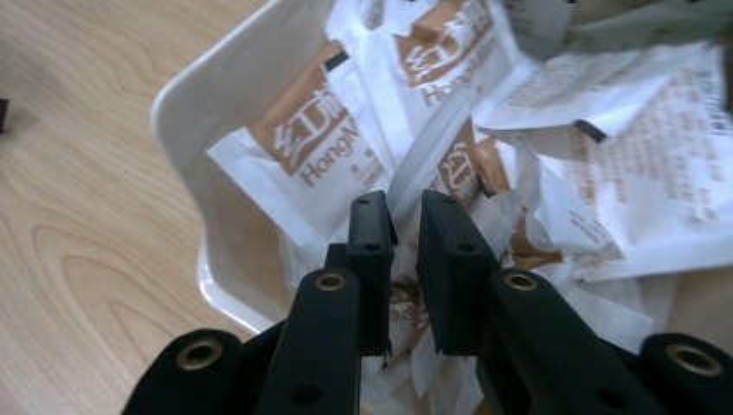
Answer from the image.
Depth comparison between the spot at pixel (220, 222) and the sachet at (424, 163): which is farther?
spot at pixel (220, 222)

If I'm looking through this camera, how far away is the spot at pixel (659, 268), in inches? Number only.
3.6

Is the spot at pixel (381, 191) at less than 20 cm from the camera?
Yep.

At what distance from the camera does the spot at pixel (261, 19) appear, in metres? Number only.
0.105

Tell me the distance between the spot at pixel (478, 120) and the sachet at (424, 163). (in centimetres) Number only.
3.6

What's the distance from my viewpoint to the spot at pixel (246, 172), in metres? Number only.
0.111

